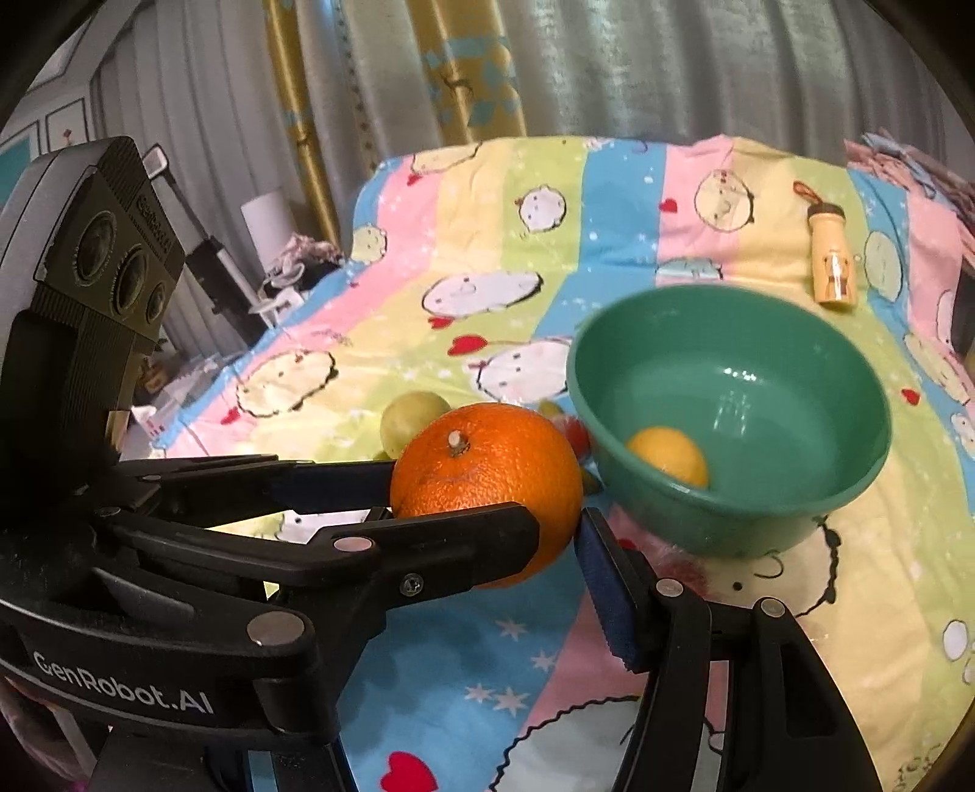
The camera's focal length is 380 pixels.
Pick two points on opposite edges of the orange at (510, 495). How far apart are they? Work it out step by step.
True span ≈ 5.7 cm
Edges: (421, 432), (571, 538)
Span in pixels = √((571 − 421)² + (538 − 432)²) = 184 px
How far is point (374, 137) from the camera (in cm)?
83.8
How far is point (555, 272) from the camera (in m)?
0.529
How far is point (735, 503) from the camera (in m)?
0.119
